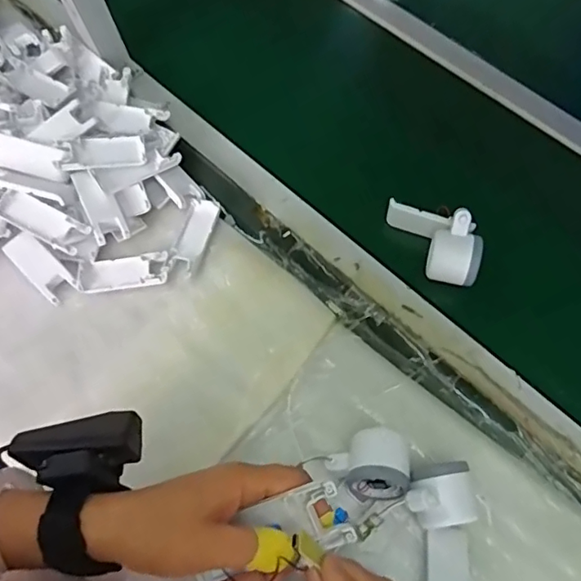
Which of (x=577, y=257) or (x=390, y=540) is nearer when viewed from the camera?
(x=390, y=540)

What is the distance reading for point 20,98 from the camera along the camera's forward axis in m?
0.710

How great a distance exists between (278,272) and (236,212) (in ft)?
0.338

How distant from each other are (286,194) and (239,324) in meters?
0.185

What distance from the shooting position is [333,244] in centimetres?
64.0

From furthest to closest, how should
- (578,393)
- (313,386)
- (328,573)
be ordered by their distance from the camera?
(578,393)
(313,386)
(328,573)

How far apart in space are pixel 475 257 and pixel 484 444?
201 millimetres

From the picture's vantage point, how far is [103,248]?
2.115ft

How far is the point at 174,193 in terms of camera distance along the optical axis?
66.5 cm

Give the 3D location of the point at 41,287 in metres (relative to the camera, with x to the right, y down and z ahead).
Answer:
(-0.288, -0.003, 0.633)

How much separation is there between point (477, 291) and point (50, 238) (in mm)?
629

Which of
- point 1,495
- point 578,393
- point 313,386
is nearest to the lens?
point 1,495

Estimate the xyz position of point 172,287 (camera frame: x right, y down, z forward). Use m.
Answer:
(-0.136, -0.003, 0.623)

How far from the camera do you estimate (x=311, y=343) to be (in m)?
0.582

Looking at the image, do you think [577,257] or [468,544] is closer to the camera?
[468,544]

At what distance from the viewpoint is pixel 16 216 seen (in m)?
0.625

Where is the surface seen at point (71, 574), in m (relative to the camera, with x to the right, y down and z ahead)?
(-0.126, 0.165, 0.308)

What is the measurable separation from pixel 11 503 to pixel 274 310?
33.1 centimetres

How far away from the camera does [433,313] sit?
0.597m

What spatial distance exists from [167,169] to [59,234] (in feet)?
0.485

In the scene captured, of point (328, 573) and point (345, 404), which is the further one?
point (345, 404)

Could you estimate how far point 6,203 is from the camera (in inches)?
24.64

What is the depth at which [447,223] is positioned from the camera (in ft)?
1.958
